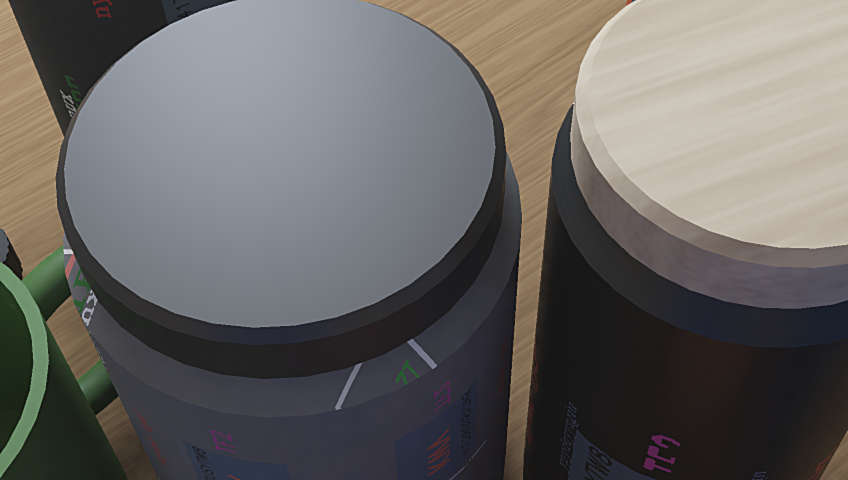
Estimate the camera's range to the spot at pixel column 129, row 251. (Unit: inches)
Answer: Maybe 7.9 in.
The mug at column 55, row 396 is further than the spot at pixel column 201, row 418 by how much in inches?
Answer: Something like 1.4 in.
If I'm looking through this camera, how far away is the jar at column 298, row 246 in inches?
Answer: 7.9 in.
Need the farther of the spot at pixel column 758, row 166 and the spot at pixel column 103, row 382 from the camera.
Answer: the spot at pixel column 103, row 382
